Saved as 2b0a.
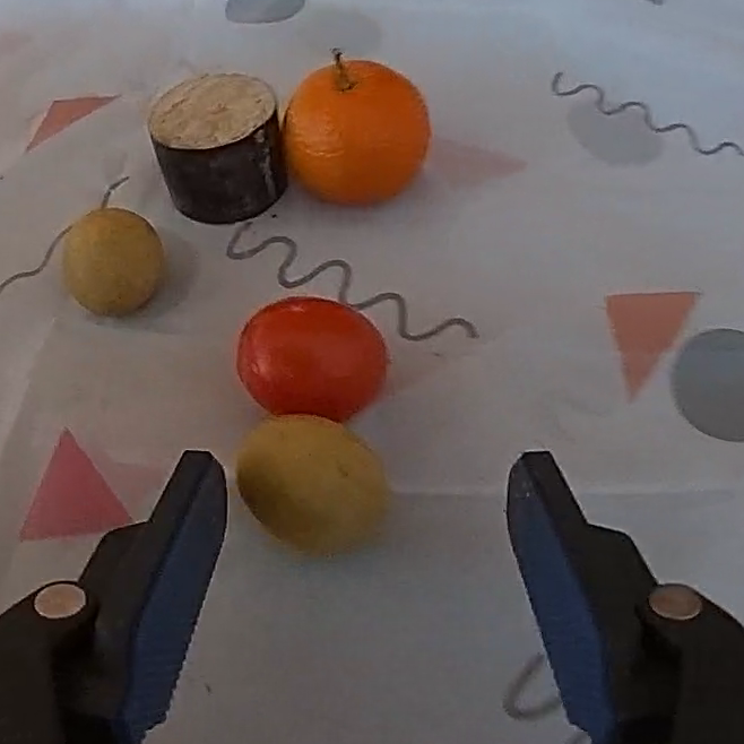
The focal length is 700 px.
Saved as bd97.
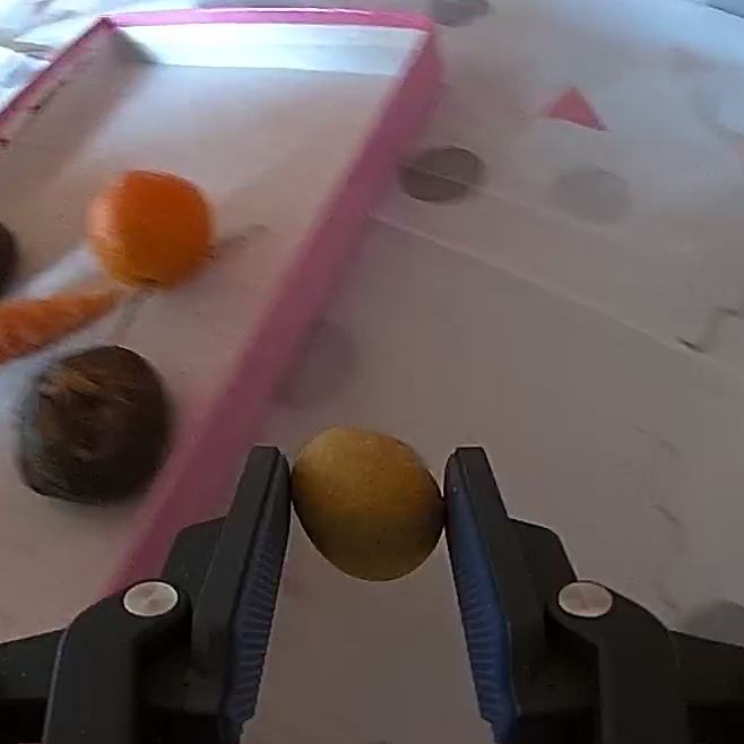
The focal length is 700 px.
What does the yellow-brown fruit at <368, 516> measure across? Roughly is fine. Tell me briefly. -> The yellow-brown fruit at <368, 516>: about 24 mm.
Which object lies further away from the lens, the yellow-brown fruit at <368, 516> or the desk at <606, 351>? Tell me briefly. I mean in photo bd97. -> Probably the desk.
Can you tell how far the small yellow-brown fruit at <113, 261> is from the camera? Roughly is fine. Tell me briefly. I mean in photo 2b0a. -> I'd say 157 mm.
